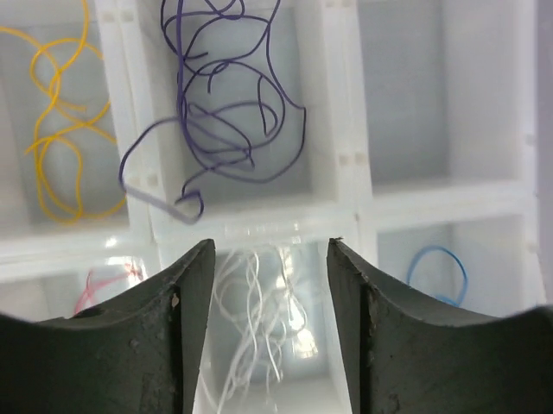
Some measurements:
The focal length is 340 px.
**Question:** Measured only along the gripper's pointing direction, how far away from the fingertips is the white divided tray at column 448, row 64?
**Answer:** 179 millimeters.

**Question:** Please report the left/right offset of the white divided tray at column 448, row 64 from the gripper.
**Answer:** Right 145 millimeters.

